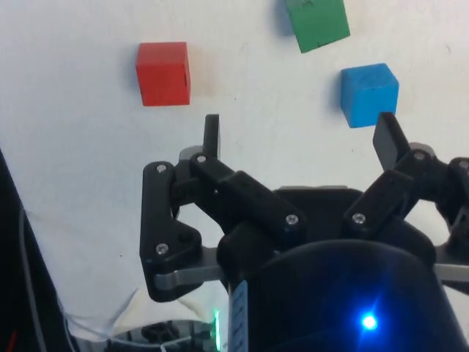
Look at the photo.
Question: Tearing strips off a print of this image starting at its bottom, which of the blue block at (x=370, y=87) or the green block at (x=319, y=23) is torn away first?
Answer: the blue block

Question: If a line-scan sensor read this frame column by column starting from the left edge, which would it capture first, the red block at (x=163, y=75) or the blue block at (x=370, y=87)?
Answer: the red block

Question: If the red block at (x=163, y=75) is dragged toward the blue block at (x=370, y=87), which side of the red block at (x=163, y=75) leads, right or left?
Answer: right

